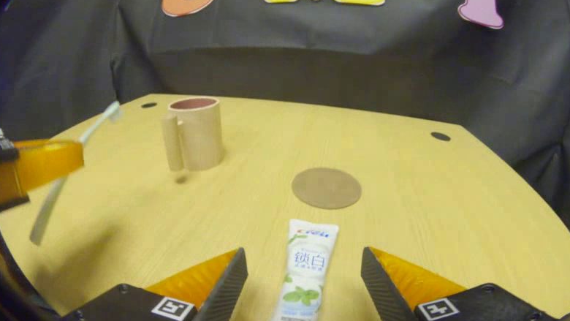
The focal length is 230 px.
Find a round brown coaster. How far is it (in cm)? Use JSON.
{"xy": [327, 187], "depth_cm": 28.9}
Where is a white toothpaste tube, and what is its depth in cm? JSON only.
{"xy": [300, 292], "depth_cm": 12.9}
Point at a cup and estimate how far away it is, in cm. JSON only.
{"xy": [196, 132], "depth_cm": 26.6}
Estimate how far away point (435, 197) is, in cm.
27.8
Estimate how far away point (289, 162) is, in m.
0.341
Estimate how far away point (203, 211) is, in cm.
22.6
